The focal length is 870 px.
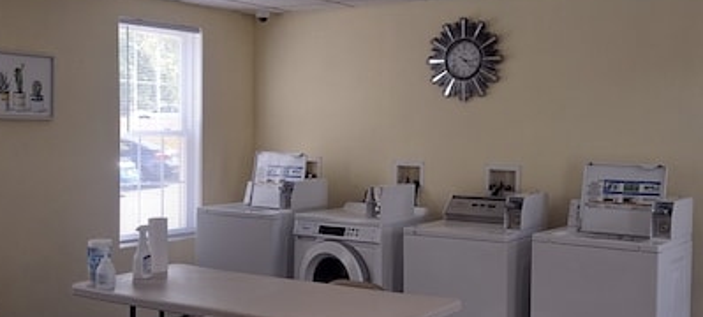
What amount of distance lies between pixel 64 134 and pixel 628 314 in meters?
3.51

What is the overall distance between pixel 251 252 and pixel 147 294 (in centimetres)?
208

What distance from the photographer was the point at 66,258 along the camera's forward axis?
550cm

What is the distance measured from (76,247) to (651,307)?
3.49 metres

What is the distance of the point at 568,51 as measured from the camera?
533 centimetres

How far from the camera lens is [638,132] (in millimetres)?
5072

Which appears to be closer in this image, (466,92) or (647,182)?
(647,182)

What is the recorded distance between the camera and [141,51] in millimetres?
6052

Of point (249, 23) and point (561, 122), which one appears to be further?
point (249, 23)

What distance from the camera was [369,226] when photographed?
5.36 m

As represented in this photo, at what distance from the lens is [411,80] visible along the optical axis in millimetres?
6005

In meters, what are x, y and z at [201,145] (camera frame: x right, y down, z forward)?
(-1.10, -0.10, 6.41)

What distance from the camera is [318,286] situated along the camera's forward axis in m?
3.95

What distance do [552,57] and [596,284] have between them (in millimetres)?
1569

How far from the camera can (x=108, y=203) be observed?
5747mm

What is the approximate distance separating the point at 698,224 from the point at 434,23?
84.3 inches

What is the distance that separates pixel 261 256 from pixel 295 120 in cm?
128

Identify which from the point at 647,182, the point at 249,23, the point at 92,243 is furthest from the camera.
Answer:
the point at 249,23

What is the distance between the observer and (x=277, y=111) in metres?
6.73

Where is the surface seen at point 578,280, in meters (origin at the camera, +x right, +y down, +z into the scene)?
(1.21, 0.65, 4.56)

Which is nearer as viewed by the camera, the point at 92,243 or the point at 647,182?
the point at 92,243

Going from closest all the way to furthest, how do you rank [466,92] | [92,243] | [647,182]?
[92,243]
[647,182]
[466,92]

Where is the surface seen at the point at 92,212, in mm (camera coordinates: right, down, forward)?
(-1677, 349, 5642)
